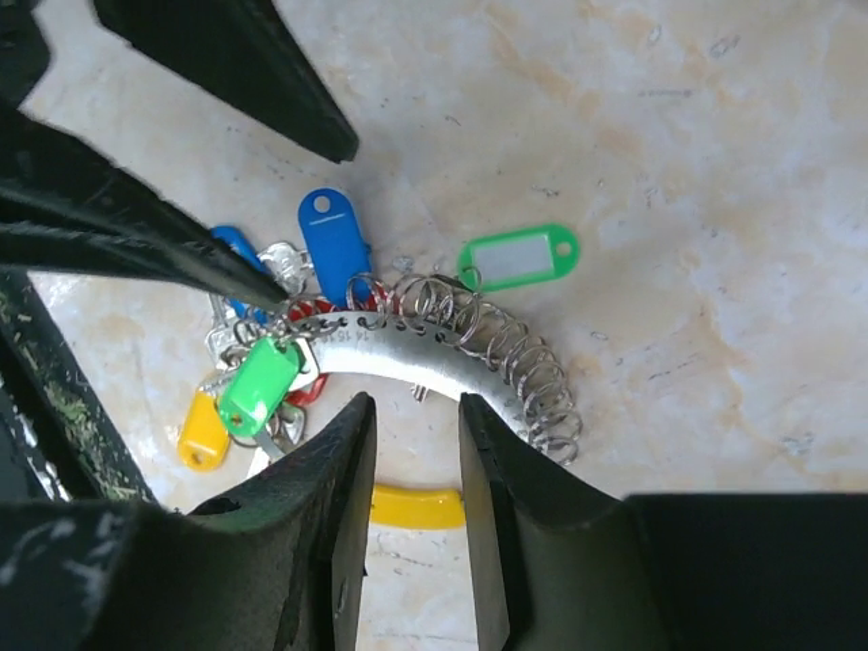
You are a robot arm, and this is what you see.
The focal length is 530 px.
Input: Horizontally in the photo, is the path from the green tag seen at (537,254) to the yellow-tagged key seen at (204,444) to the right or to the left?
Output: Left.
Input: The green-tag key seen at (263,379) must be brought in line with the gripper. Does it move left or right in the image?
Output: Right.
Input: To reach the green tag, which vertical direction in the picture must the green-tag key seen at (263,379) travel?
Output: Up.
Input: To place the yellow-tagged key seen at (204,444) at the green tag, would a person move it down or up in the picture?
Output: Up.
